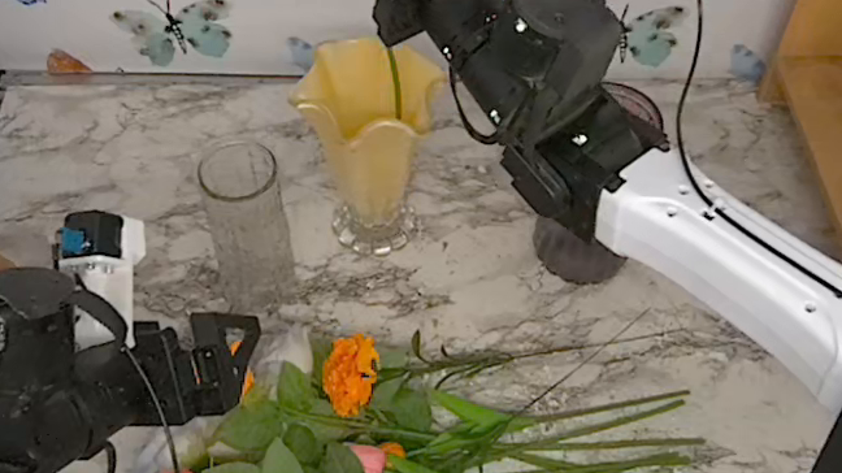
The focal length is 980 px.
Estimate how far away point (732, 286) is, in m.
0.55
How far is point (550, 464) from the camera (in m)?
0.92
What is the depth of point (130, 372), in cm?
63.1
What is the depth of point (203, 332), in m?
0.65
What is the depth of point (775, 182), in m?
1.13
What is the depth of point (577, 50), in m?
0.57
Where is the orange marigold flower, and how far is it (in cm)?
(351, 365), 88.0 cm
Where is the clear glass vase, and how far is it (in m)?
(239, 178), 0.955 m
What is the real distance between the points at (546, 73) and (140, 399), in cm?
33.2
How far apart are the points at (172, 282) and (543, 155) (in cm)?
55.7
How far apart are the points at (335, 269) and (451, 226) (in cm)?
13.9
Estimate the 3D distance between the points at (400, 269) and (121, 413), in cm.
47.5
